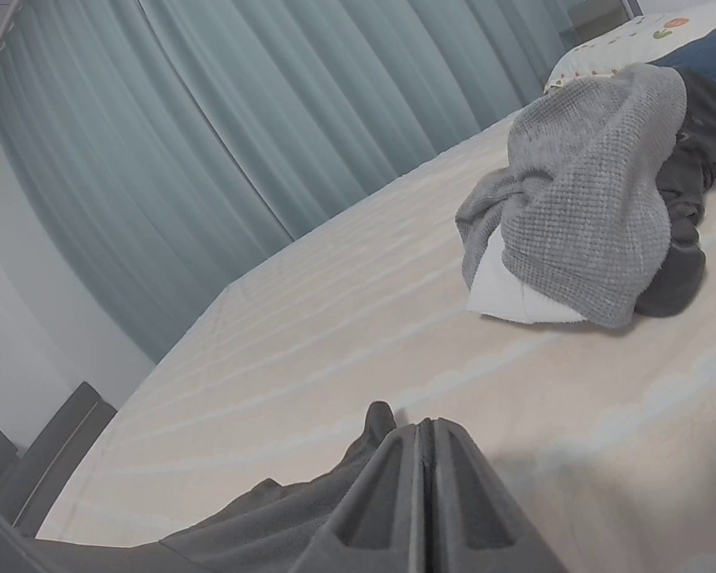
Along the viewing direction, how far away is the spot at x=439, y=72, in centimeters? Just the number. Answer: 109.7
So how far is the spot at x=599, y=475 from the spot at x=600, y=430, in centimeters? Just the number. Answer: 2.2
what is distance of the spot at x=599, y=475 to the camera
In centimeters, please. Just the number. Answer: 10.1
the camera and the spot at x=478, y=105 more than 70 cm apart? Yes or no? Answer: Yes
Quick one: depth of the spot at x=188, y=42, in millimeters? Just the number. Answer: 1144
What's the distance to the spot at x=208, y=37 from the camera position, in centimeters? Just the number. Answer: 112.8
